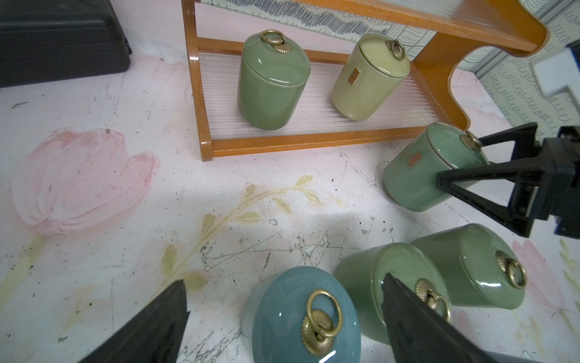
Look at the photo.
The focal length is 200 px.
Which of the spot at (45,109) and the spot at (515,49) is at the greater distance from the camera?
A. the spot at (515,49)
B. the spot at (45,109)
A

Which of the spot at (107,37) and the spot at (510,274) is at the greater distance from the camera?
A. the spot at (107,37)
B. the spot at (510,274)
A

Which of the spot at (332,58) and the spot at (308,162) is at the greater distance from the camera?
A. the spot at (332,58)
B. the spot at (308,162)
A

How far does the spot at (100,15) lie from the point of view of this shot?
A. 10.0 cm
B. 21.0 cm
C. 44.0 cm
B

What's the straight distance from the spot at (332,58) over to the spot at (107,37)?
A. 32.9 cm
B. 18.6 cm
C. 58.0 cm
A

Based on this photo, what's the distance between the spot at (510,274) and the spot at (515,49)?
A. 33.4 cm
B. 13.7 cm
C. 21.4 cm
A

